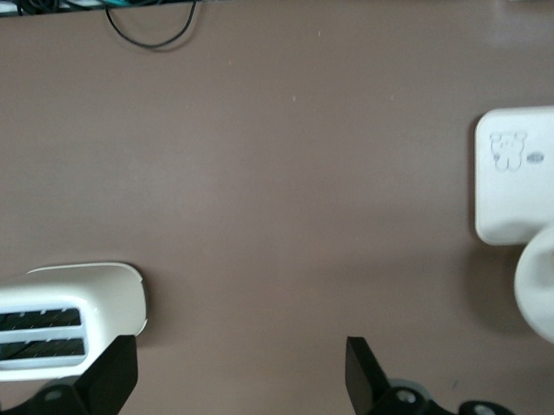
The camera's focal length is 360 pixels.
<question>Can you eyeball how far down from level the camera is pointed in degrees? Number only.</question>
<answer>88</answer>
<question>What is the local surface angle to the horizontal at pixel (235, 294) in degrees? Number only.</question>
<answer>0</answer>
